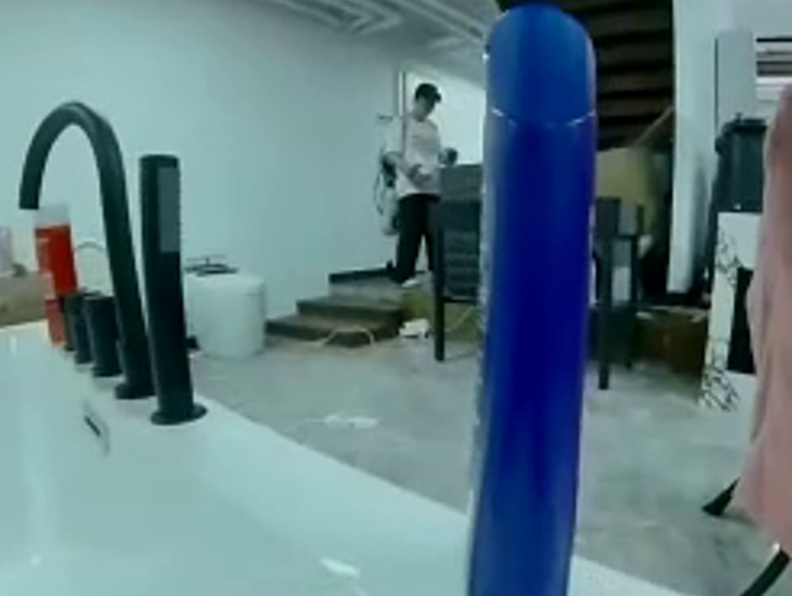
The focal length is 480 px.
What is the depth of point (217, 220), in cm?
321.6
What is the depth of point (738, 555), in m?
1.026
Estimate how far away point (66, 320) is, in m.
0.541
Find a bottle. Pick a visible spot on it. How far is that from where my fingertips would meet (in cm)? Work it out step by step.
Where the fingertips would meet: pixel (428, 589), depth ≈ 10.7 cm
Bottle: pixel (529, 320), depth ≈ 12.5 cm
Ahead = object depth - fingertip depth = 12.5 - 10.7 = 1.8 cm
Right of the fingertips ≈ 2.5 cm
Down from the fingertips ≈ -6.3 cm
Total distance = √(ahead² + right² + down²) = √(1.8² + 2.5² + (-6.3)²) = 7.0 cm
